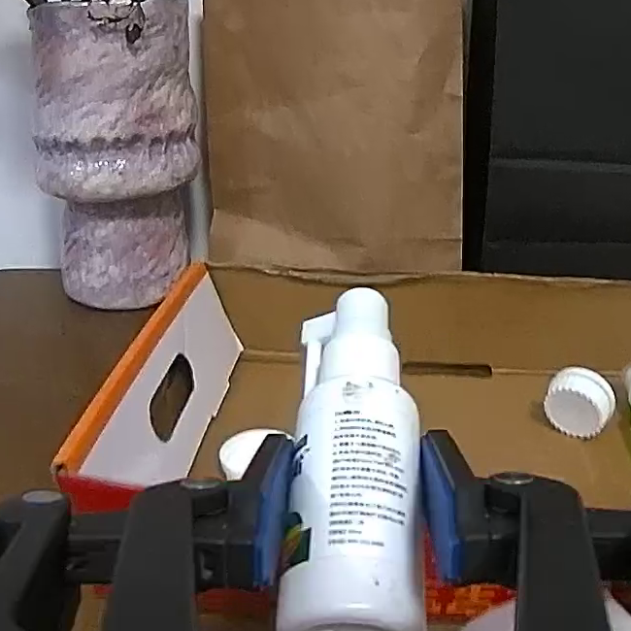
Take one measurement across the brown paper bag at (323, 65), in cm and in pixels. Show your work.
Actual span: about 20.4 cm
Opposite edges: (204, 65), (462, 65)
Span in the image = 462 - 204 = 258 px
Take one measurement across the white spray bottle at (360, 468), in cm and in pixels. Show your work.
Actual span: about 2.4 cm
Opposite edges: (296, 468), (418, 468)
Span in the image = 418 - 296 = 122 px
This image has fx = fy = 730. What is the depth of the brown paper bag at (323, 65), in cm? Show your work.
Distance from the camera = focal length * actual span / span in the image = 730 * 20.4 / 258 = 57.7 cm
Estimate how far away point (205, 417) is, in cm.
39.8
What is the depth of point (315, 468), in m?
0.138
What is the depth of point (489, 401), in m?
0.440
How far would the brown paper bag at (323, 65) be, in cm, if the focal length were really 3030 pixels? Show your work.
Distance from the camera = focal length * actual span / span in the image = 3030 * 20.4 / 258 = 239.6 cm
